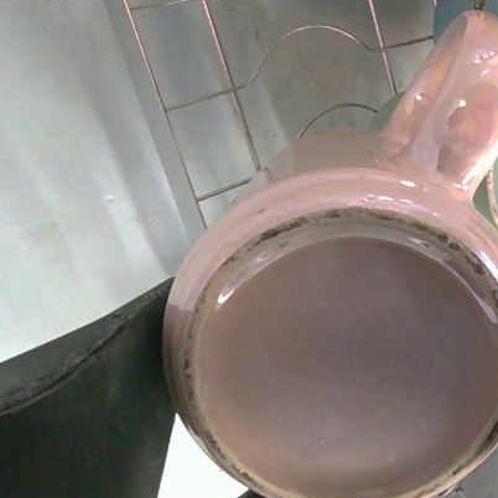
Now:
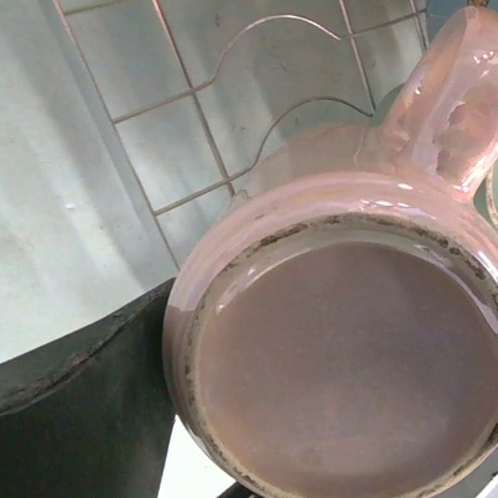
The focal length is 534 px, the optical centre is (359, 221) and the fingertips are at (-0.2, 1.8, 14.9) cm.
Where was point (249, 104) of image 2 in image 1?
[284, 106]
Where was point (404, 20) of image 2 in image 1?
[430, 39]
